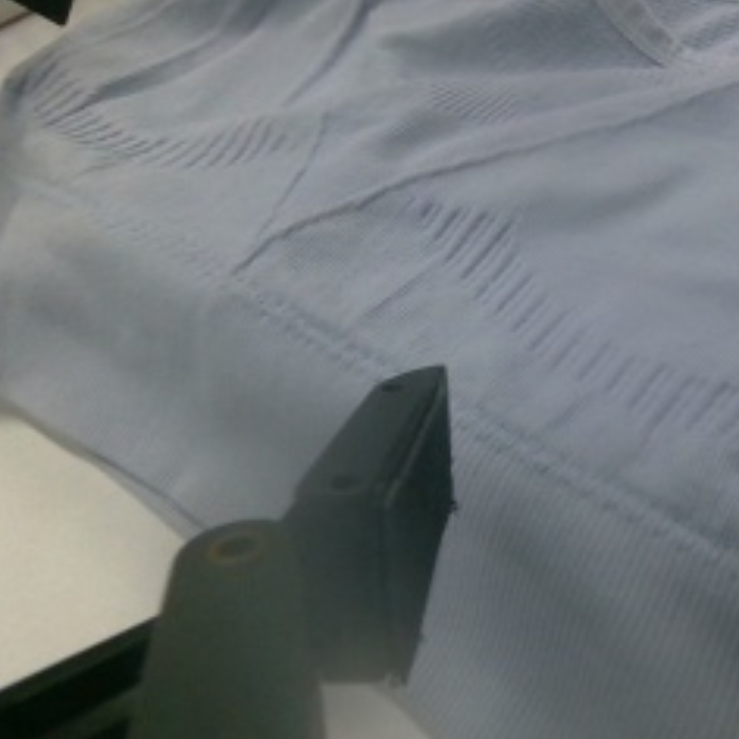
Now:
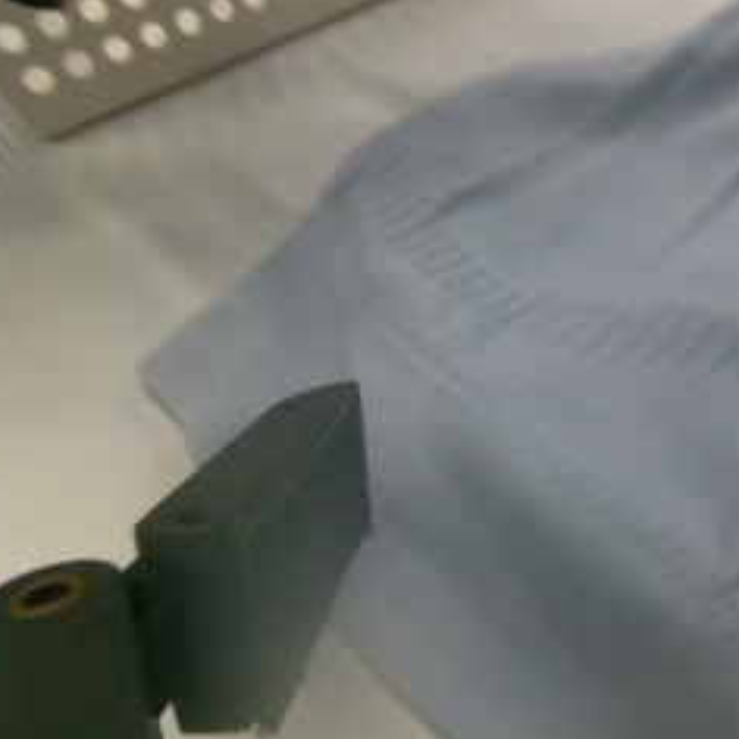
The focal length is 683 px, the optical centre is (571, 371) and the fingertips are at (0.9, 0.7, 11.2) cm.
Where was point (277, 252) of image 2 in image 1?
out of view
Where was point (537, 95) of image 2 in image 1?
[177, 5]
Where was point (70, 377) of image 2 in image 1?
out of view
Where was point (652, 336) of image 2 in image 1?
[236, 145]
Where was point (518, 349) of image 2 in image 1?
[130, 171]
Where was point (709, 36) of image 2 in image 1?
out of view
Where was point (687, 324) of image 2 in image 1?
[256, 129]
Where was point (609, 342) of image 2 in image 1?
[206, 157]
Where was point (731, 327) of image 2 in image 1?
[281, 121]
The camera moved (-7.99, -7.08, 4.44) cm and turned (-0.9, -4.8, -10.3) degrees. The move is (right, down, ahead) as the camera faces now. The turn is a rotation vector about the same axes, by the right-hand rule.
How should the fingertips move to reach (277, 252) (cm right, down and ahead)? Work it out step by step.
Match in image 1: out of view, so can't triangulate
Estimated depth ≈ 21.4 cm
Right of the camera = (x - centre x) * depth / focal length = (277 - 571) * 21.4 / 683 = -9.2 cm
Down from the camera = (y - centre y) * depth / focal length = (252 - 371) * 21.4 / 683 = -3.7 cm
From the fingertips = (right, down, depth) - fingertips = (-9.2, -3.7, 21.4) - (0.9, 0.7, 11.2) = (-10.1, -4.4, 10.2) cm
If I closed now, would that point be between the fingertips? no
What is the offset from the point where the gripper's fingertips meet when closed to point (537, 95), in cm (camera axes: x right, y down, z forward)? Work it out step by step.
Match in image 1: (177, 5)
Lens distortion: small
Corrected for the turn = (177, 5) rotated by (0.9, 4.8, 10.3) degrees = (316, -52)
Disparity in x = 316 - 537 = -221 px
Pixels from centre = 316 - 571 = -255 px
Depth = (focal length * move right - pixels from centre * move ahead) / disparity = (683 * (-7.99) - (-255) * 4.44) / (-221) = (-5457.17 - (-1132.2)) / (-221) = -4324.97 / (-221) = 19.6 cm
Right of the camera = (x - centre x) * depth / focal length = (537 - 571) * 19.6 / 683 = -1.0 cm
Down from the camera = (y - centre y) * depth / focal length = (95 - 371) * 19.6 / 683 = -7.9 cm
From the fingertips = (right, down, depth) - fingertips = (-1.0, -7.9, 19.6) - (0.9, 0.7, 11.2) = (-1.9, -8.6, 8.4) cm
If I closed now, would that point be between the fingertips? no
